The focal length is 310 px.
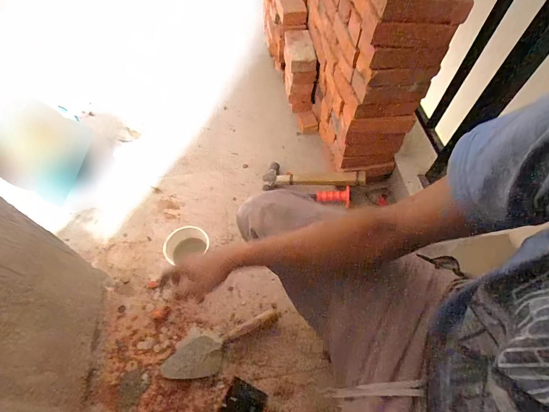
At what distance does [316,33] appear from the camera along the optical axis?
2.973 feet

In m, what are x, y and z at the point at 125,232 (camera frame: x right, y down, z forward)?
(-0.423, 0.075, 0.882)

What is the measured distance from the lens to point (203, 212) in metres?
0.92

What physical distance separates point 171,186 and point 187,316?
1.297 feet

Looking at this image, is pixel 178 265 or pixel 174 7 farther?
pixel 174 7

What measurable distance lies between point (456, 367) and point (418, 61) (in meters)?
0.56

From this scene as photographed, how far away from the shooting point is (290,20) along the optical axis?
0.98 metres

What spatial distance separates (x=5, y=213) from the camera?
0.45 meters

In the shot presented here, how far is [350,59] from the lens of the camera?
2.293 feet

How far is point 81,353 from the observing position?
23.39 inches

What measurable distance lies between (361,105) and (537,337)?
0.57 meters

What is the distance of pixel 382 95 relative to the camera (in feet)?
2.27

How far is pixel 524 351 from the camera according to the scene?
249 millimetres

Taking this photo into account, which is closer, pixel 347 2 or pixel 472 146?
pixel 472 146

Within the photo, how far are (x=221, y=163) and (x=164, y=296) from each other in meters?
0.44

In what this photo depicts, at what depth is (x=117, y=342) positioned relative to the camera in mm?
725

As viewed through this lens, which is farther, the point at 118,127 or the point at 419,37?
the point at 118,127

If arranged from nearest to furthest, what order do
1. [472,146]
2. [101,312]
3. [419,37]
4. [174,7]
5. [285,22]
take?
[472,146] → [419,37] → [101,312] → [285,22] → [174,7]

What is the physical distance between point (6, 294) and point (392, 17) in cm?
75.2

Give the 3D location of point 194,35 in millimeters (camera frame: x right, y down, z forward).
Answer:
(-375, -798, 1457)

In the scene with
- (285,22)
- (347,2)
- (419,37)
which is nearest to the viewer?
(419,37)

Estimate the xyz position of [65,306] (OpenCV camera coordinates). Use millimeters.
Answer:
(-385, 185, 572)

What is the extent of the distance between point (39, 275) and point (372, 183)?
32.46 inches
